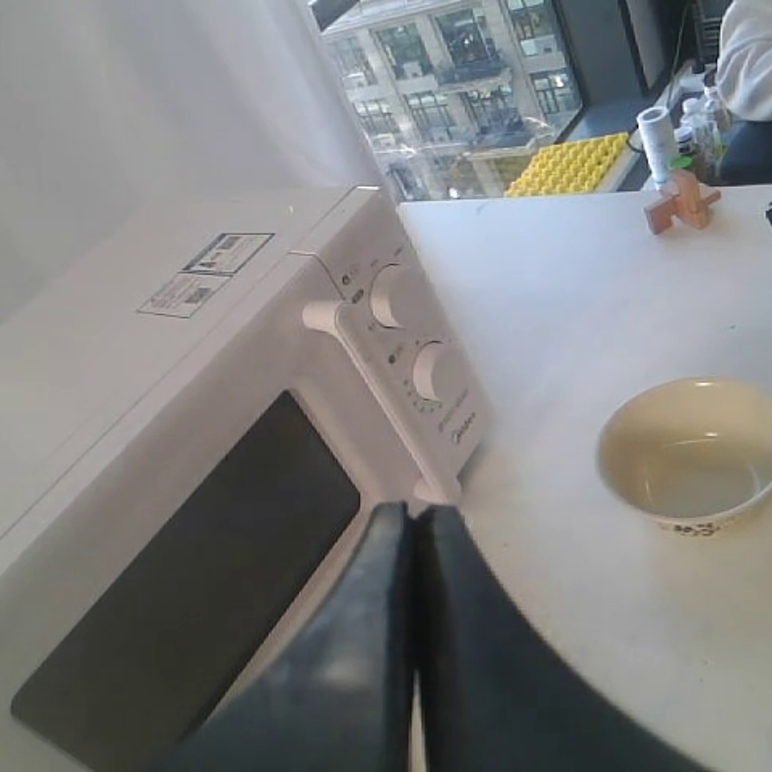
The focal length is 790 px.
How far does the arm still need to advance before the fingertips are even with the microwave at <142, 478> (millimetres)? Digits only.

280

Work out how far left or right the microwave at <142, 478> is from the claw. (Unit: millimetres)

left by 145

